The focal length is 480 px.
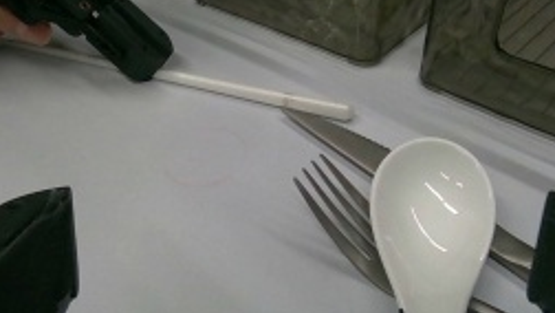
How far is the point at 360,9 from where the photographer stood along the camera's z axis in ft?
0.793

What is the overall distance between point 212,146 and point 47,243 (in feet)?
0.499

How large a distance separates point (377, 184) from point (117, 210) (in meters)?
0.109

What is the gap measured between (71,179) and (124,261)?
5.8 centimetres

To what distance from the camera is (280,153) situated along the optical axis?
217 mm

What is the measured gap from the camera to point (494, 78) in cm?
21.6

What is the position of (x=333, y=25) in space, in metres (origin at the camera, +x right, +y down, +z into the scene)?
(0.029, -0.069, 0.257)

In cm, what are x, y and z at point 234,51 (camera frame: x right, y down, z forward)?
(-2.5, -6.1, 28.0)

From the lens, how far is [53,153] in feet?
0.760

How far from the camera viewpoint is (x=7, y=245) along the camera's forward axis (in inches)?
2.56

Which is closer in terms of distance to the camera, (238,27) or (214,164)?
(214,164)

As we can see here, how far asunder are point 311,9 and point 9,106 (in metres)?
0.177

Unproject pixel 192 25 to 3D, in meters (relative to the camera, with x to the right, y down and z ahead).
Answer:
(-0.055, -0.084, 0.308)

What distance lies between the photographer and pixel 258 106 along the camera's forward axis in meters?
0.242

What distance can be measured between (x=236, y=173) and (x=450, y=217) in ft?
0.297

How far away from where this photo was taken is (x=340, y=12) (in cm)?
24.9

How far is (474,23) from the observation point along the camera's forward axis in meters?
0.209

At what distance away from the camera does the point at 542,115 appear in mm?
210

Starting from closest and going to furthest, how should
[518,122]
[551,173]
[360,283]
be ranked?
[360,283]
[551,173]
[518,122]

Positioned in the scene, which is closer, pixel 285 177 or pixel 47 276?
pixel 47 276

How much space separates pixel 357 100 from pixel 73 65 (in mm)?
173

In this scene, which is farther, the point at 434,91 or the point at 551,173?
the point at 434,91

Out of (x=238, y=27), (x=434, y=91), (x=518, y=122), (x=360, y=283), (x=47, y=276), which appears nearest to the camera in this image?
(x=47, y=276)
